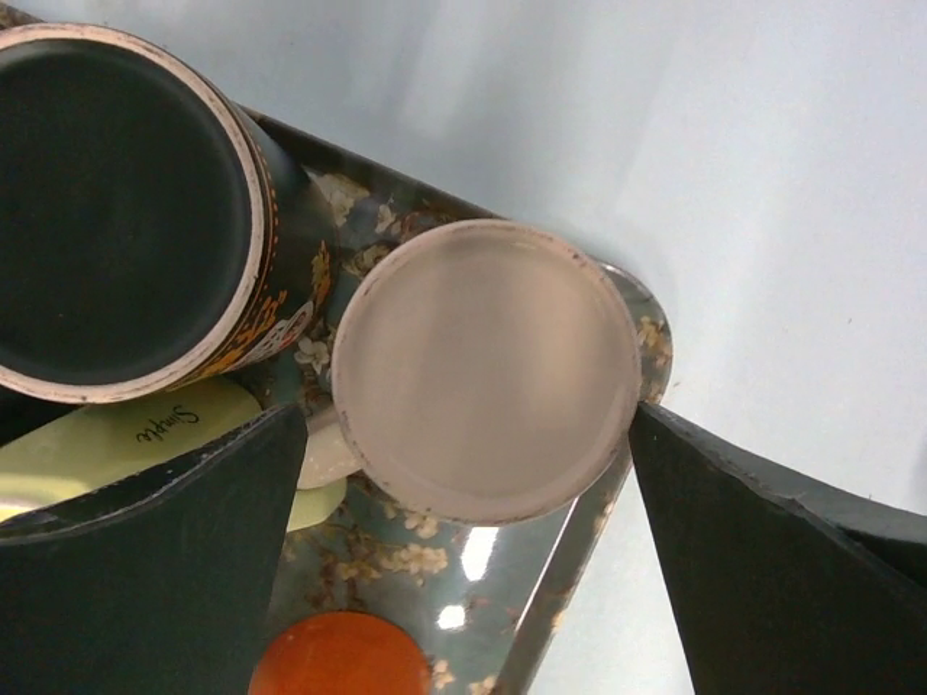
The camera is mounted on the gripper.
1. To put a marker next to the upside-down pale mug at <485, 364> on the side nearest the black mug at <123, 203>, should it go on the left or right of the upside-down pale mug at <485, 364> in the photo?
Left
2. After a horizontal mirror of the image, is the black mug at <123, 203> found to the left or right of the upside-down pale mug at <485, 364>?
Right
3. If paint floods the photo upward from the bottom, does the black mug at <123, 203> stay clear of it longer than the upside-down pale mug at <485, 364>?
Yes
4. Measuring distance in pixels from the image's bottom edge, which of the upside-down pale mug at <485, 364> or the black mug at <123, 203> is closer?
The upside-down pale mug
